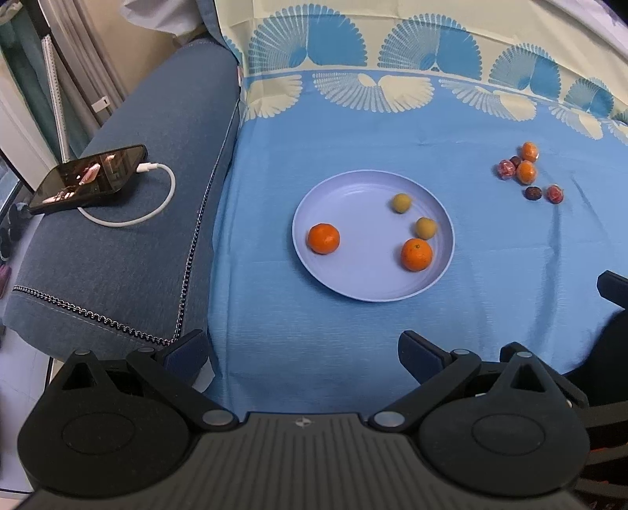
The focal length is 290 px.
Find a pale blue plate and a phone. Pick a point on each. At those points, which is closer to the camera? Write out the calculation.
Pale blue plate: pixel (353, 283), depth ≈ 33.0 cm
Phone: pixel (88, 179), depth ≈ 23.6 cm
Comparison: 23.6 < 33.0
Closer: phone
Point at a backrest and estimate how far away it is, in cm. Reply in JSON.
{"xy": [392, 39], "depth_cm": 49.6}
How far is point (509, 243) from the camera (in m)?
0.332
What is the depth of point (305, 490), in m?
0.040
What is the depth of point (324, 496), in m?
0.038
